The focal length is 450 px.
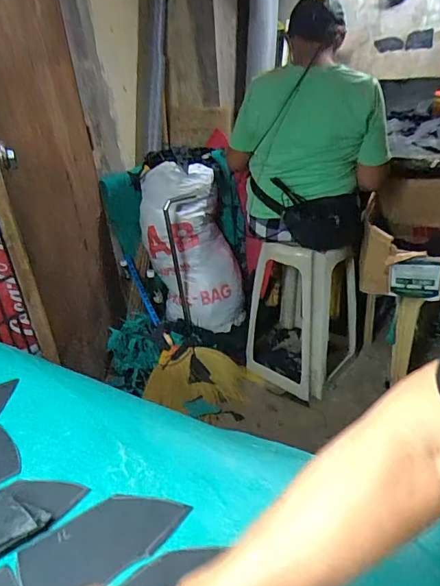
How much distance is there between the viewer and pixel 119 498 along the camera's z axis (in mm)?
493

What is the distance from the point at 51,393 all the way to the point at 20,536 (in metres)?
0.227

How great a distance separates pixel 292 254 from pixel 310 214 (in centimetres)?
13.4

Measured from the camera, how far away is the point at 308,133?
1140mm

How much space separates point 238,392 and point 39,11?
146.4cm

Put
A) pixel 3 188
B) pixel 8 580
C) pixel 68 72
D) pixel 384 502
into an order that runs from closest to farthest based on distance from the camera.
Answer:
pixel 384 502 → pixel 8 580 → pixel 3 188 → pixel 68 72

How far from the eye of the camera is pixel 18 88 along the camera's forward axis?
1263 mm

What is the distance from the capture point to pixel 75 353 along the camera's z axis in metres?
1.649

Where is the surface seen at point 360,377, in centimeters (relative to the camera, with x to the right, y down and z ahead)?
(51.0, 30.5, 162.2)

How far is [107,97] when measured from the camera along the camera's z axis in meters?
2.019

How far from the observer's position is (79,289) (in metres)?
1.655

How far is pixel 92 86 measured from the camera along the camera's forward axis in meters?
1.960

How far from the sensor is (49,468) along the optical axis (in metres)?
0.536

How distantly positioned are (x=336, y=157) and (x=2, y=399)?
0.995 metres

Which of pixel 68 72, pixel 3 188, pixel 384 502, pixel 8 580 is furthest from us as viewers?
pixel 68 72

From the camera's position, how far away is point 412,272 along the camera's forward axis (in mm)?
1246

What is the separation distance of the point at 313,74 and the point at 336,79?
3.08 inches

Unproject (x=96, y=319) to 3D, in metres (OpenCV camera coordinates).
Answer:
(-0.478, 0.101, 1.729)

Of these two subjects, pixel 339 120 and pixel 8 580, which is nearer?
pixel 8 580

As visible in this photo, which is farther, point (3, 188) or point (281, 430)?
point (281, 430)

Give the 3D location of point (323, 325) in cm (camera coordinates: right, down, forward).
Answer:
(36.1, 11.4, 155.6)

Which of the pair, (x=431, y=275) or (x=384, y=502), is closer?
(x=384, y=502)

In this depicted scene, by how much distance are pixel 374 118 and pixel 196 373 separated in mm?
1015
